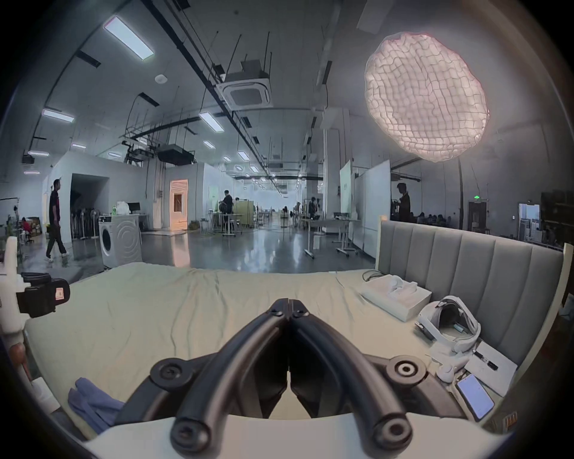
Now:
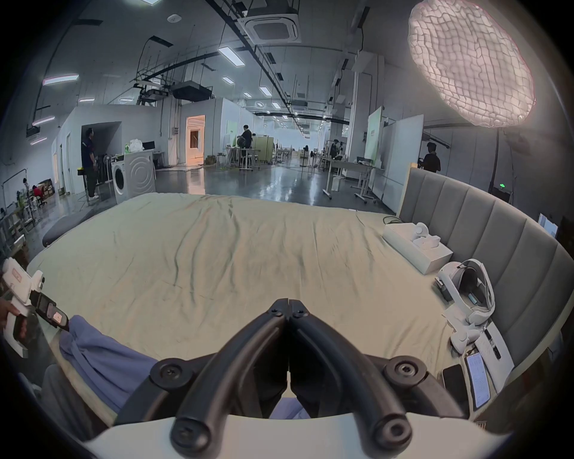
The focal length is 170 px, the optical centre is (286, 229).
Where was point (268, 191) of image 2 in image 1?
[252, 256]
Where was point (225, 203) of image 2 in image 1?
[211, 278]
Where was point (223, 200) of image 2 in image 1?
[209, 275]
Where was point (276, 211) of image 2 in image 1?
[259, 284]
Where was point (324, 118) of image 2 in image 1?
[299, 177]
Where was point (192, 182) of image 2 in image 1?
[177, 248]
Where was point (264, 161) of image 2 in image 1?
[246, 225]
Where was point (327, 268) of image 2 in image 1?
hidden
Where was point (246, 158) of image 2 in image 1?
[229, 223]
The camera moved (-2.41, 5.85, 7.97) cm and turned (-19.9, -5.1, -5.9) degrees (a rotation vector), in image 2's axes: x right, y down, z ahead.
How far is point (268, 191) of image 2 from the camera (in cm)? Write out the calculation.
Match in image 1: (252, 256)
Lens distortion: small
Without the rotation = (252, 256) rotated by (19.9, 5.1, 5.9) degrees = (268, 194)
Disparity in y = 194 − 191 = 3 px, too small to triangulate
Depth ≈ 323.1 cm
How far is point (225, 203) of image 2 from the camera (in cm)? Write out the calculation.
Match in image 1: (211, 278)
Lens distortion: too large to triangulate
Depth ≈ 92.2 cm
